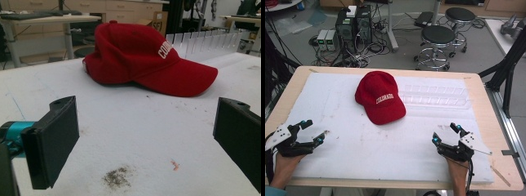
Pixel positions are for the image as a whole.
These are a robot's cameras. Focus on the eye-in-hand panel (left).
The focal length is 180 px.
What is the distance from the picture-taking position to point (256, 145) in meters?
0.07

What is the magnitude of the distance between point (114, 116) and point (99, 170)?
0.283 feet

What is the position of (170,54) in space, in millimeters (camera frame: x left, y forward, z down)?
(-74, 328, -81)

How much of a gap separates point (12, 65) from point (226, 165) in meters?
2.51

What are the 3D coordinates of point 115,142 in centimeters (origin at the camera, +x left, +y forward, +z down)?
(1.6, 19.1, 4.8)

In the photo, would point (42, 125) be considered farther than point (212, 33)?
No

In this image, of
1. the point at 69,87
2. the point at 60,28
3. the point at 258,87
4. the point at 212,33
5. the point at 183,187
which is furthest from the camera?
the point at 60,28

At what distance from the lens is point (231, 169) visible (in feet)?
0.55

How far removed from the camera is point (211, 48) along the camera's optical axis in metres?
0.48

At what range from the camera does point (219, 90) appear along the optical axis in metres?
0.33

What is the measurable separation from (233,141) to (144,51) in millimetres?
257

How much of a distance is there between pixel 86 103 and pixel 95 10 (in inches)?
106.34

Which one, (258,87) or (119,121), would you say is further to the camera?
(258,87)

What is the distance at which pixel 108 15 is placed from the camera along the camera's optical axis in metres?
2.76

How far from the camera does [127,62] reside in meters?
0.30

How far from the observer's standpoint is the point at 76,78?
34.3 cm

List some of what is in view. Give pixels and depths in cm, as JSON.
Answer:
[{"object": "cap", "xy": [147, 61], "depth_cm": 30.7}]

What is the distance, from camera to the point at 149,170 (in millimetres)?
162
